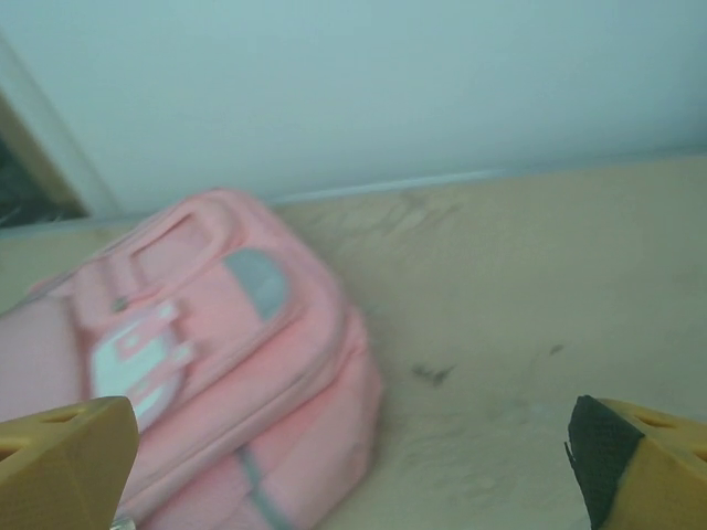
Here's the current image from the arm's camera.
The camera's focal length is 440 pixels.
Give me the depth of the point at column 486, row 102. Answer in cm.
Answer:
55.4 centimetres
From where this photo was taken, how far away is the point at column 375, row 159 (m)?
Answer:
0.630 metres
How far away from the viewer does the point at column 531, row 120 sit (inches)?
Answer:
22.1 inches
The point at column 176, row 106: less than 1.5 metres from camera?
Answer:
yes
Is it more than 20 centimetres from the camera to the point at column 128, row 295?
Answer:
yes
